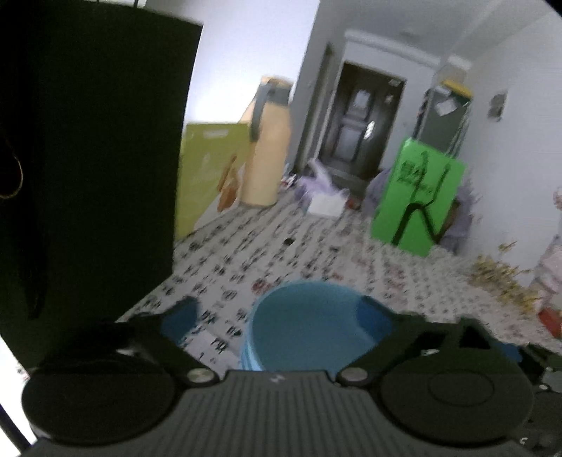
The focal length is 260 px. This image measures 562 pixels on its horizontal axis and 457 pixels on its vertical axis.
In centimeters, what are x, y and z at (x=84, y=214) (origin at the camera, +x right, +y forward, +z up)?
(-16.7, 18.2, 1.7)

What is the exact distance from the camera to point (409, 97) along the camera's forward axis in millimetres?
3937

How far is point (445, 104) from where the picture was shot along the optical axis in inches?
94.89

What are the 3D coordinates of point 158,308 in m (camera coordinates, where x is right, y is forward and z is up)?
(-0.155, 0.305, -0.096)

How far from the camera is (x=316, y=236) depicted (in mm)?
598

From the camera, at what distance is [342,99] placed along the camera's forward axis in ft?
14.527

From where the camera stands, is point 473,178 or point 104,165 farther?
point 473,178

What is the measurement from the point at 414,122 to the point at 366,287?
4.796 meters

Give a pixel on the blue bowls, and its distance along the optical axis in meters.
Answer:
(316,327), 0.265 meters

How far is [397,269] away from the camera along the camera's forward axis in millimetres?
554

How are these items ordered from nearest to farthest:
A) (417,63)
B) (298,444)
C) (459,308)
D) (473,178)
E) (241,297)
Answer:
(298,444)
(241,297)
(459,308)
(473,178)
(417,63)

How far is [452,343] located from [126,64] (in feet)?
0.895

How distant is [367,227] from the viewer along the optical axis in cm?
72.0

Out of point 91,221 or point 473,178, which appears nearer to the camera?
point 91,221

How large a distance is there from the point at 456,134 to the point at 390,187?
2.869 meters

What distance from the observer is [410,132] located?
414.6 cm

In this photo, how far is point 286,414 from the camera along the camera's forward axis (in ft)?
0.149

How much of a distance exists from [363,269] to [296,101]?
2820mm
